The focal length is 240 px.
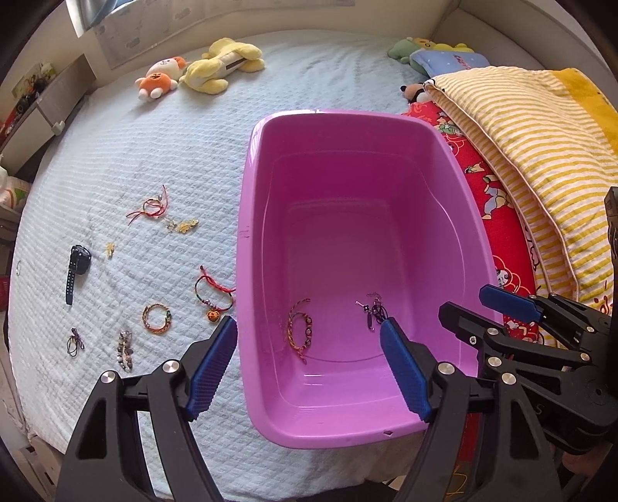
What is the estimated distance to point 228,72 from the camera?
0.522m

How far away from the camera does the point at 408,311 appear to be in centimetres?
36.7

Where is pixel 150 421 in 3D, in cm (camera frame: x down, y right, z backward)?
(29.4, -28.6, -27.6)

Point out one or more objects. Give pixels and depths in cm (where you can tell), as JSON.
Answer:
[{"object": "round woven bracelet", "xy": [157, 317]}, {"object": "black cord necklace", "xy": [373, 311]}, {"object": "pale blue quilted bedspread", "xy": [155, 155], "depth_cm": 44.5}, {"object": "tiny golden charm", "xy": [110, 248], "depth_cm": 36.9}, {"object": "black wristwatch", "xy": [75, 270]}, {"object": "purple plastic basin", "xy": [247, 232], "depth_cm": 20.5}]

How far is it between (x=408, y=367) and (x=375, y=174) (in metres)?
0.341

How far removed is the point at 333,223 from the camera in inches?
16.31

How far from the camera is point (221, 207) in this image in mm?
409

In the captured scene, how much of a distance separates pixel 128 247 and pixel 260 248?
1.129 feet

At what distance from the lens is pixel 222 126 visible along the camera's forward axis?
0.473 m

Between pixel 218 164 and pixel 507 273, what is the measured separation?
52.3 centimetres

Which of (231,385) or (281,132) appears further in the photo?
(231,385)

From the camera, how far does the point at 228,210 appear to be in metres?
0.408

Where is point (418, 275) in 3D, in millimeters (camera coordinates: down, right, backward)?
(27, 175, -355)

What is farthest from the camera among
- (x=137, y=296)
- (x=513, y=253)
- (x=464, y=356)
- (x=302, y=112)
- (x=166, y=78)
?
(x=166, y=78)

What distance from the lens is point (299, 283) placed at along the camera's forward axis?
0.379 metres

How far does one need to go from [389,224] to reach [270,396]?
1.149 feet

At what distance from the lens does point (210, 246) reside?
1.268ft

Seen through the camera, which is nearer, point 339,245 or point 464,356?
point 464,356
